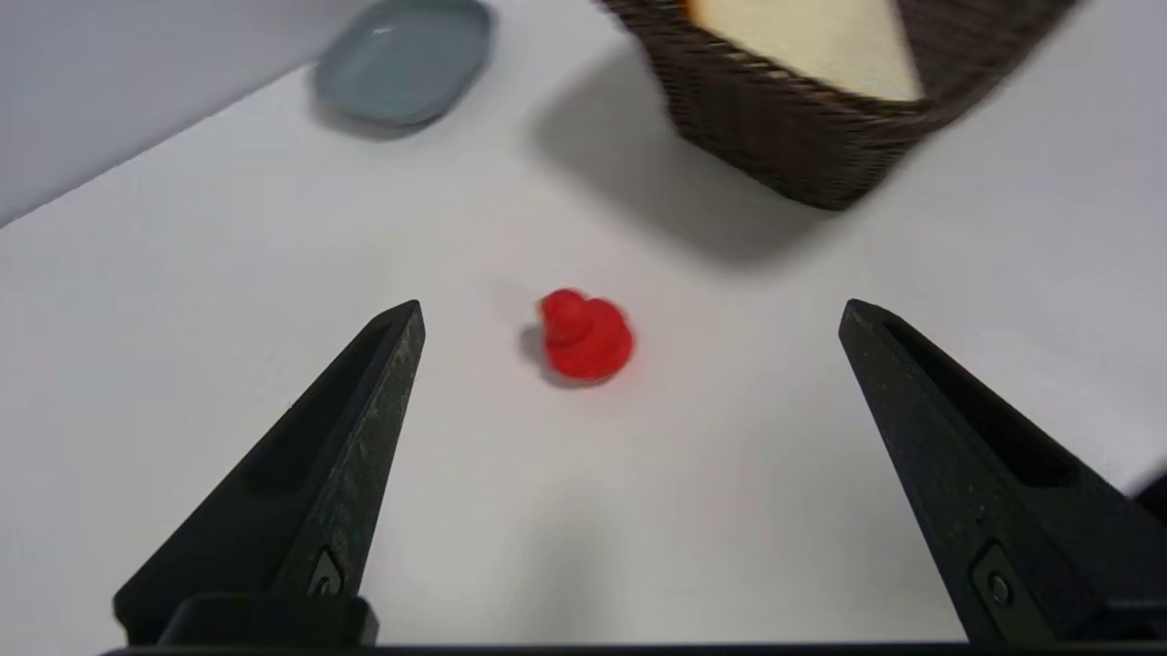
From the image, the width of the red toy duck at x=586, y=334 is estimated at 0.046m.
